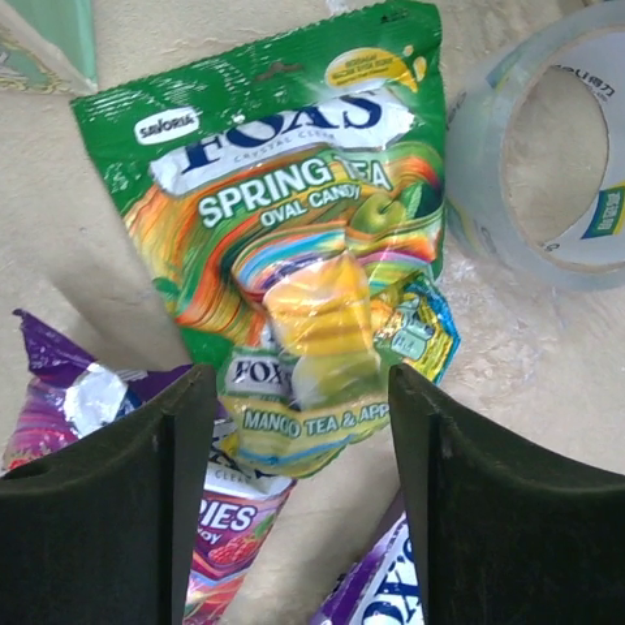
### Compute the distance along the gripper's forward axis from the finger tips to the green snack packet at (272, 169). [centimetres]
around 6.4 cm

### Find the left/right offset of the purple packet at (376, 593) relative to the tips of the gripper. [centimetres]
3.4 cm right

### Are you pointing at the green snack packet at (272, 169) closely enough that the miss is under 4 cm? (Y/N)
Y

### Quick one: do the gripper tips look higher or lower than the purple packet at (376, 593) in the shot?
higher

